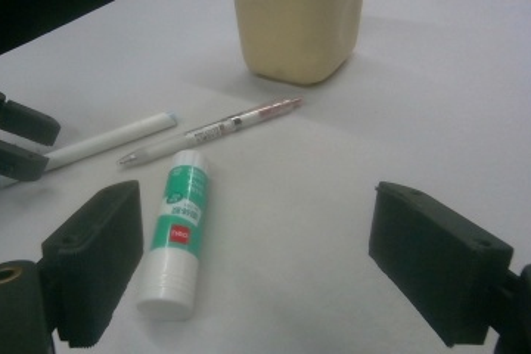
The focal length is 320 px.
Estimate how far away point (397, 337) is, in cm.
13.4
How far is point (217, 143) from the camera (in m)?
0.24
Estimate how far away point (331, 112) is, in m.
0.24
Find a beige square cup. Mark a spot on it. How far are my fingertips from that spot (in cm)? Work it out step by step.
Where the fingertips would meet: pixel (251, 201), depth ~ 11.2 cm
Beige square cup: pixel (298, 37), depth ~ 23.4 cm
Ahead = object depth - fingertip depth = 23.4 - 11.2 = 12.2 cm
Right of the fingertips ~ 4.4 cm
Down from the fingertips ~ -11.1 cm
Straight-line distance = sqrt(ahead**2 + right**2 + down**2) = sqrt(12.2**2 + 4.4**2 + (-11.1)**2) = 17.1 cm
